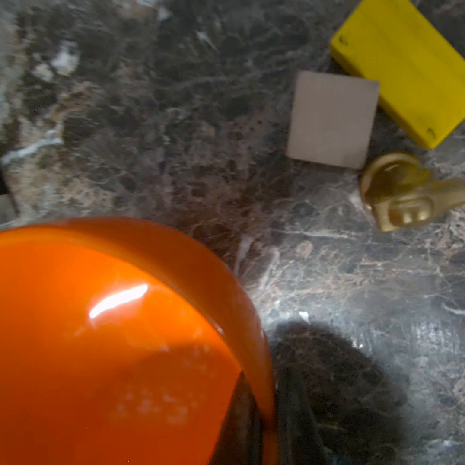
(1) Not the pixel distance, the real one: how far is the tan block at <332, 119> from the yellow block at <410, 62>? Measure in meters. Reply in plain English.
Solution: The tan block at <332, 119> and the yellow block at <410, 62> are 0.039 m apart.
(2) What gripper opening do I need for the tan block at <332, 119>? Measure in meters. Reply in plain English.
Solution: The tan block at <332, 119> is approximately 0.030 m in width.
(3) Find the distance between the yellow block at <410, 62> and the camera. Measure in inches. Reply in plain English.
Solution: The depth of the yellow block at <410, 62> is 4.5 in.
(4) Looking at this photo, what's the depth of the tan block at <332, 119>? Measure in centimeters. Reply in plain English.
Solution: From the lens, the tan block at <332, 119> is about 10.8 cm away.
